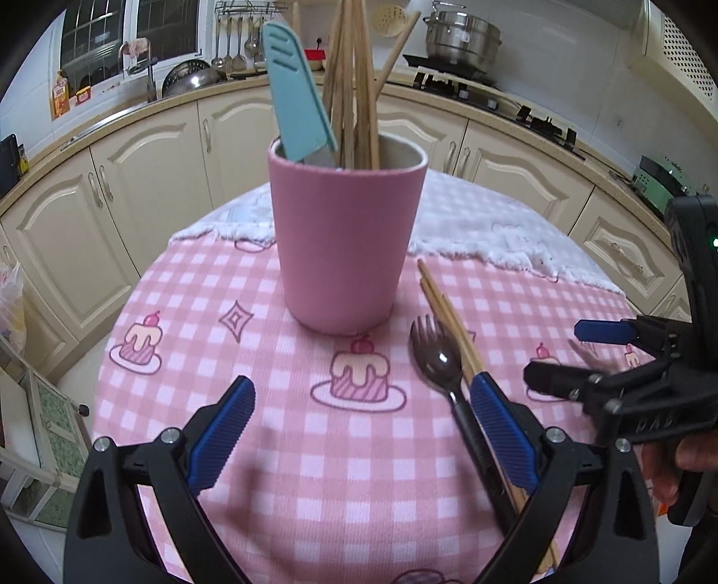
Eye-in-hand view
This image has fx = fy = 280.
the spot at (x=215, y=369) depth: 15 cm.
depth margin the spot at (x=291, y=325) over the spot at (x=295, y=234): 5 cm.
lens-to-spot at (x=146, y=279) distance: 19 cm.
depth reading for the spot at (x=157, y=433): 11 cm.
range to the spot at (x=412, y=289): 21 cm.
camera-to-spot at (x=311, y=389) distance: 15 cm.
the spot at (x=412, y=289) distance from the spot at (x=311, y=389): 11 cm.
the spot at (x=291, y=325) to the spot at (x=146, y=279) dist: 15 cm.
